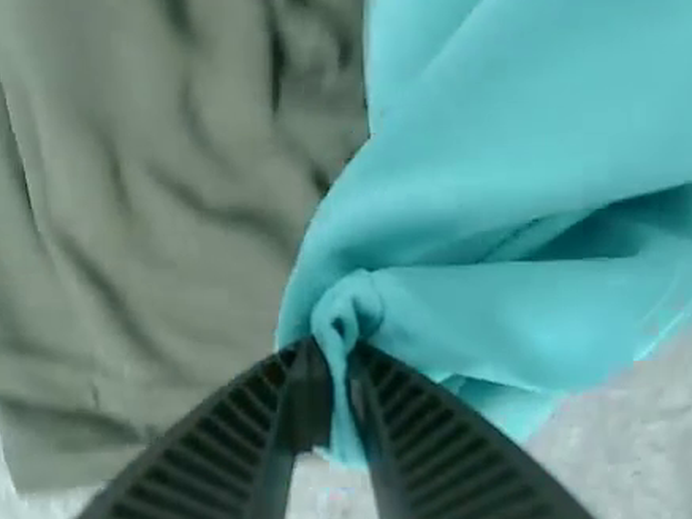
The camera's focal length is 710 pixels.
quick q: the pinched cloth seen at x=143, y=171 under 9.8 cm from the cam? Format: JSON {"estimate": false}
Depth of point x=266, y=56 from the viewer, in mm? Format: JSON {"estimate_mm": 208}
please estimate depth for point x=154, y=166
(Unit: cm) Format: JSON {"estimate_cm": 23.4}
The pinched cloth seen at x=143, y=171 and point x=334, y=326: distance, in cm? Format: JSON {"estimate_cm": 13.0}
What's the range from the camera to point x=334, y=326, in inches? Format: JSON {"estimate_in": 5.1}
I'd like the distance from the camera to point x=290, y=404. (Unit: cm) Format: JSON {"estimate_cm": 11.5}
